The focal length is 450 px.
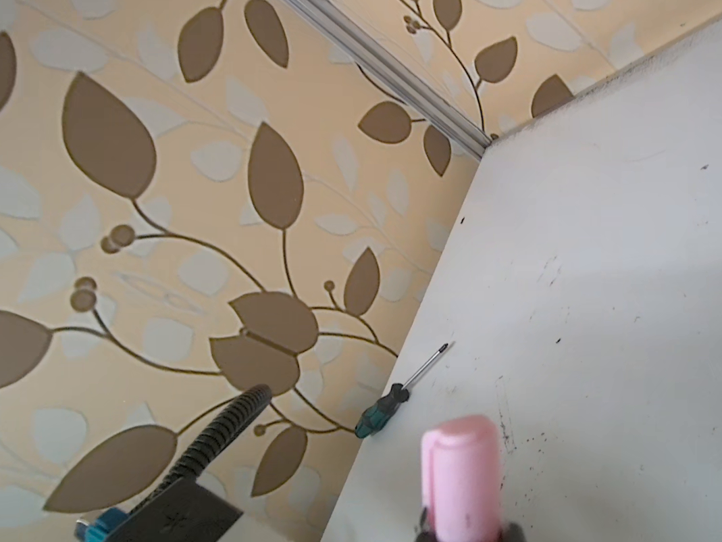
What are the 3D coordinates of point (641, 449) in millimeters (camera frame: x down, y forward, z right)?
(115, 272, 192)

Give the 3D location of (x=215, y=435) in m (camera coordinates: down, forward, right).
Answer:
(0.064, 0.201, -0.056)

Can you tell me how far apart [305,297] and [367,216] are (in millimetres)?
166

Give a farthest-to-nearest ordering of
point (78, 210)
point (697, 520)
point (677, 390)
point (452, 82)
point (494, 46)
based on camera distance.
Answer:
point (452, 82)
point (78, 210)
point (494, 46)
point (677, 390)
point (697, 520)

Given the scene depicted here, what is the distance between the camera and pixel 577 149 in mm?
527

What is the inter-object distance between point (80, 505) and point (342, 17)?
29.65 inches

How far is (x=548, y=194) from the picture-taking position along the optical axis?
1.772ft

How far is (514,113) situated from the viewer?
0.744m

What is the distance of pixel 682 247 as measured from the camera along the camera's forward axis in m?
0.316

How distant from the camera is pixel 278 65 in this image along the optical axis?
78.3cm

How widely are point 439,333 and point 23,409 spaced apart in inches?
20.67

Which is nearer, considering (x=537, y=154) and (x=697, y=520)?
(x=697, y=520)

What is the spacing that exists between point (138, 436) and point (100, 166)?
1.125ft

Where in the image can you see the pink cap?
[464,477]

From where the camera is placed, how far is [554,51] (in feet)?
1.943

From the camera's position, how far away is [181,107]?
0.740m

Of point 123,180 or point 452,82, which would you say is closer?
point 123,180

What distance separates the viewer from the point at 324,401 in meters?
0.769
